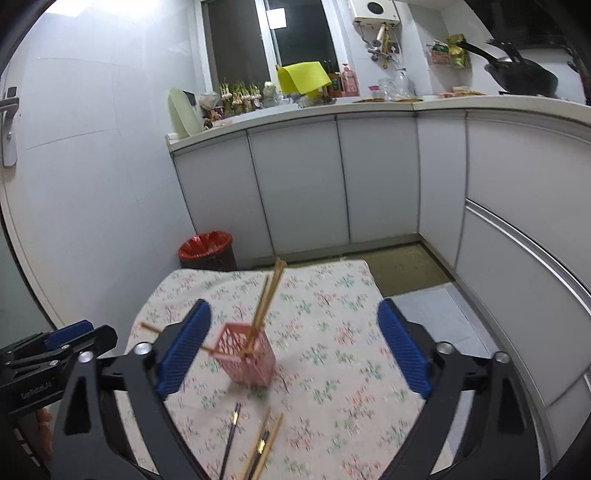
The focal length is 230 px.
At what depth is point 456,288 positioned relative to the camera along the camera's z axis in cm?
80.6

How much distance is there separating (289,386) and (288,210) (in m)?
0.844

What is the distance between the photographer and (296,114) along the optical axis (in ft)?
2.834

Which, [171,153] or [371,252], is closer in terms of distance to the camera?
[171,153]

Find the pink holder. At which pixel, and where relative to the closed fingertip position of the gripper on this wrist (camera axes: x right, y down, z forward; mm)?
(248, 359), offset (-67, 129, 155)

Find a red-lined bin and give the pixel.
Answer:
[207, 249]

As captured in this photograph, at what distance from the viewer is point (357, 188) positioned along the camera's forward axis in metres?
1.022

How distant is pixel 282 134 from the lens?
914 millimetres

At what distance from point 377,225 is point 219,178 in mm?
810

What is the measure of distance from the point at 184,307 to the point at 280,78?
1.175m

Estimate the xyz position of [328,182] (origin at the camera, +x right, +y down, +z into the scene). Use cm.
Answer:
(15.0, -26.8, 101.2)

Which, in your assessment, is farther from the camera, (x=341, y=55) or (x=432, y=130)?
(x=341, y=55)

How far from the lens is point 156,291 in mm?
560

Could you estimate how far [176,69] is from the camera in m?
0.925

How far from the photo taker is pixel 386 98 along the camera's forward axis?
101.9 cm

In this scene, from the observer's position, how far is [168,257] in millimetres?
860

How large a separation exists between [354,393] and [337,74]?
171.6 centimetres

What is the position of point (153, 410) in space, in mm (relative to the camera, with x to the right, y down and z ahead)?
(-42, 49, 43)

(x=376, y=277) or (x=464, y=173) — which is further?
(x=376, y=277)
